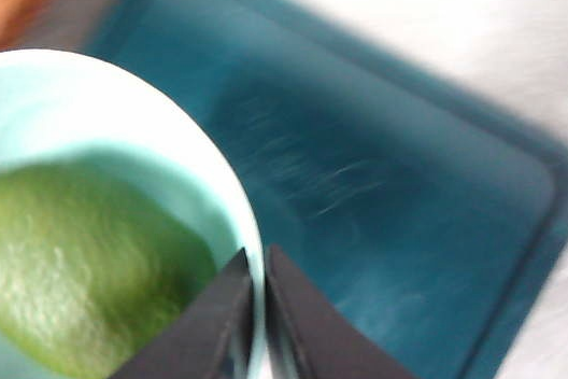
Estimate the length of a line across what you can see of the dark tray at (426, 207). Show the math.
Real size: about 26.6 cm
Edges: (90, 44), (539, 289)
Size in pixels = sqrt((539 - 90)^2 + (289 - 44)^2) = 511 px
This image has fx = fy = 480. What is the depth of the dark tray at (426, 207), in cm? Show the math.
Depth = focal length * real size / size in pixels = 480 * 26.6 / 511 = 25.0 cm
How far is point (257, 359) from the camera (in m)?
0.107
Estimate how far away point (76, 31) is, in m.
0.284
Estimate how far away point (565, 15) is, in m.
0.252
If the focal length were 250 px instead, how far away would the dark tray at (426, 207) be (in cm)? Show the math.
Depth = focal length * real size / size in pixels = 250 * 26.6 / 511 = 13.0 cm
